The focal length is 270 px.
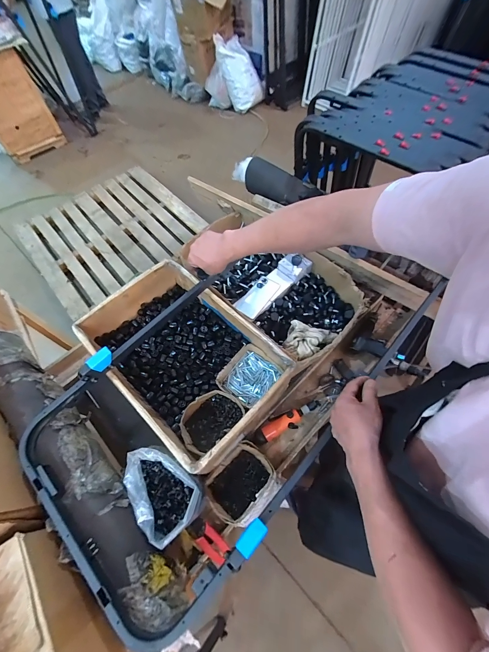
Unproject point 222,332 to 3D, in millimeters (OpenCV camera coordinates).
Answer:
(-68, 21, 839)

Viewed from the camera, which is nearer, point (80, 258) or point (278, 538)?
point (278, 538)

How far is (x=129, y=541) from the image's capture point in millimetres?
532

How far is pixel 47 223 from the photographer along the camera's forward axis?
208.0 cm

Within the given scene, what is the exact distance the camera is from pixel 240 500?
2.246ft

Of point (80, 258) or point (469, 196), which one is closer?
point (469, 196)

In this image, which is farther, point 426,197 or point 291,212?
point 291,212

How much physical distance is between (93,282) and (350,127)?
1.652m

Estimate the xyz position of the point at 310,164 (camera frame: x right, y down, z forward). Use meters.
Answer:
(0.251, -0.617, 1.045)

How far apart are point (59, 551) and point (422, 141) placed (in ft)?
4.092

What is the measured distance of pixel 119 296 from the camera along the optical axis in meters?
0.804

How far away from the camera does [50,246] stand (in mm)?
1977

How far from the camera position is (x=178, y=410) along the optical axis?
0.761m

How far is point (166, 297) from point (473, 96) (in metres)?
1.092

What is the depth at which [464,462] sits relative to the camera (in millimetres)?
288

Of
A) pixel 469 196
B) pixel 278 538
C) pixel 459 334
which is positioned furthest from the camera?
pixel 278 538

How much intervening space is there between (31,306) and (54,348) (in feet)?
2.645

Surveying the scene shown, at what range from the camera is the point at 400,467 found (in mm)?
382

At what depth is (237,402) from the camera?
2.408 ft

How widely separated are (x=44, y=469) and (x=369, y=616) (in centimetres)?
130.0

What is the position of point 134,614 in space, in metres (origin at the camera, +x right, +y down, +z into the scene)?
(-0.186, 0.489, 0.465)

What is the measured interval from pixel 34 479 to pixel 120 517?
182 millimetres

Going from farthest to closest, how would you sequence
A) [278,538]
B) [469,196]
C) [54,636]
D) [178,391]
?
[278,538], [178,391], [54,636], [469,196]
